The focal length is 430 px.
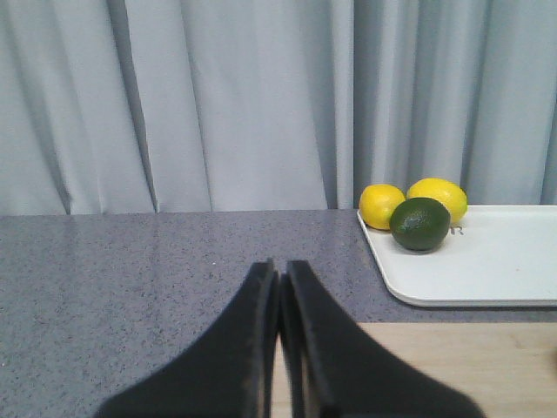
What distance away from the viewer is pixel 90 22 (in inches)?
23.44

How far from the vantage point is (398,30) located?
629mm

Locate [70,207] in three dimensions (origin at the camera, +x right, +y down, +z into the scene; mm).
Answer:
(-339, 29, 699)

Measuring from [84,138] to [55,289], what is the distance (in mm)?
264

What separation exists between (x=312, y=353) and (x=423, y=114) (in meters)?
0.686

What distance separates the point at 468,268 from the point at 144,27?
1.729 feet

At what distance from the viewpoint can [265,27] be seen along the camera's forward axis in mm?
616

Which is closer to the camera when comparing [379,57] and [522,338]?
[522,338]

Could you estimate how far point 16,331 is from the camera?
40.8 cm

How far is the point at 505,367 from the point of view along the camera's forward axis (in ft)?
1.078

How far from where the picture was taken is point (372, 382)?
6.4 cm

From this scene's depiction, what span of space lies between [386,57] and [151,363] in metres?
0.519

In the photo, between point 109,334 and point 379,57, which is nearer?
point 109,334

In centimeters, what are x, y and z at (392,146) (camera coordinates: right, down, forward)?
(18.6, -7.0, 70.1)

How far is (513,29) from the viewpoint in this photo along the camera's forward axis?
2.060 ft

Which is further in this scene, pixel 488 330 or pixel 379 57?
pixel 379 57

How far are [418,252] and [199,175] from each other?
34.8 centimetres

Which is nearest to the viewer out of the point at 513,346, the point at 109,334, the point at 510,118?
the point at 513,346

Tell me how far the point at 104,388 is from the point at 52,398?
37mm

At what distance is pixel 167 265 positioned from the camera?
529 millimetres

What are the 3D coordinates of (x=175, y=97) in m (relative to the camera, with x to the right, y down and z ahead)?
(-0.154, -0.137, 0.634)

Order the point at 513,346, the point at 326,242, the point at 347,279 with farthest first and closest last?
1. the point at 326,242
2. the point at 347,279
3. the point at 513,346

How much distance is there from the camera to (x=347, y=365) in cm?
6.9
